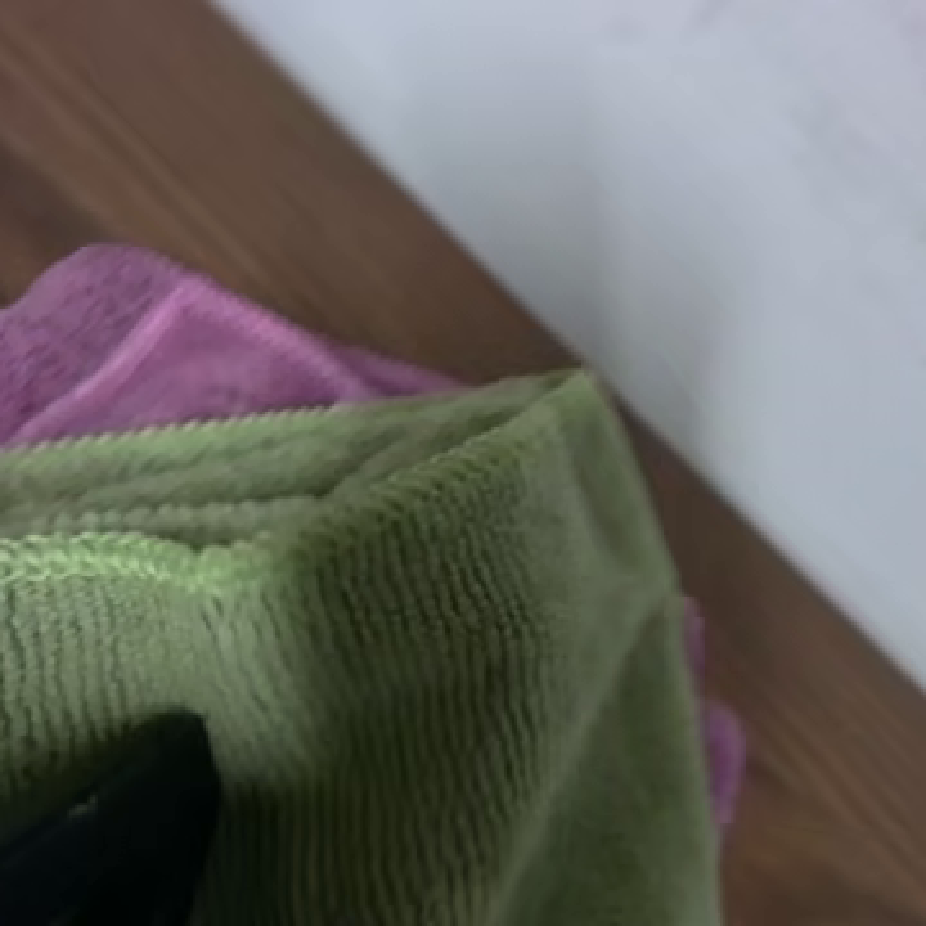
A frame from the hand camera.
offset from gripper axis to the yellow-green terry cloth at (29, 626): 5.8 cm to the left, then 1.9 cm up
